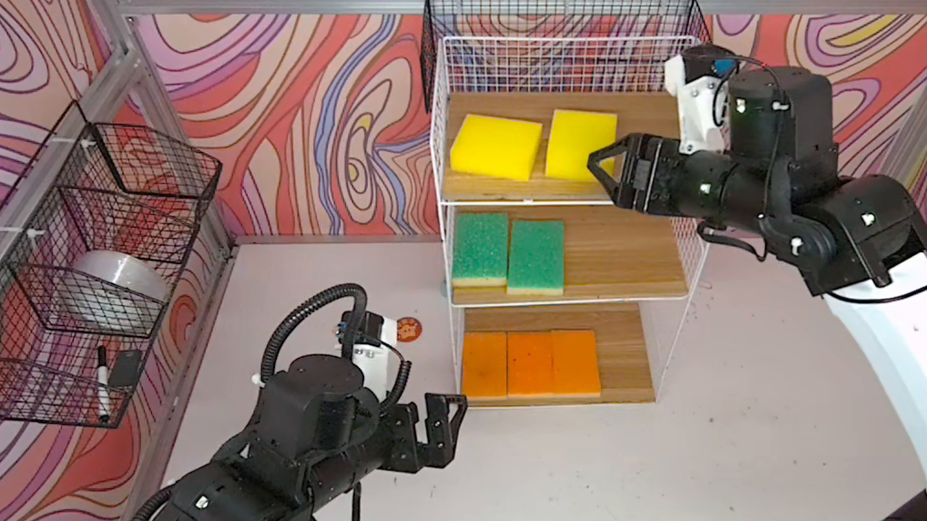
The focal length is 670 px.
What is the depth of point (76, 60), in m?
0.865
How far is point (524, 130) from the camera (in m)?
0.730
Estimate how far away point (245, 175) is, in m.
1.168
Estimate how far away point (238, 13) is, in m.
0.951
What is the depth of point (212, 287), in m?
1.216
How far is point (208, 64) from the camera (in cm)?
100.3
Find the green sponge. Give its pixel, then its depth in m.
(482, 248), 0.852 m
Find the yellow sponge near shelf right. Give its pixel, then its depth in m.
(483, 145), 0.718 m
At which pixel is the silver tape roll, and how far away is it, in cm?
(122, 280), 73.4 cm
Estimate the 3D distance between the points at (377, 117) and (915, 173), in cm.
91.1
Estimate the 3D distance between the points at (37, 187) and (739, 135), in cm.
75.0
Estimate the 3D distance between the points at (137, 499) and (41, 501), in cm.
17.0
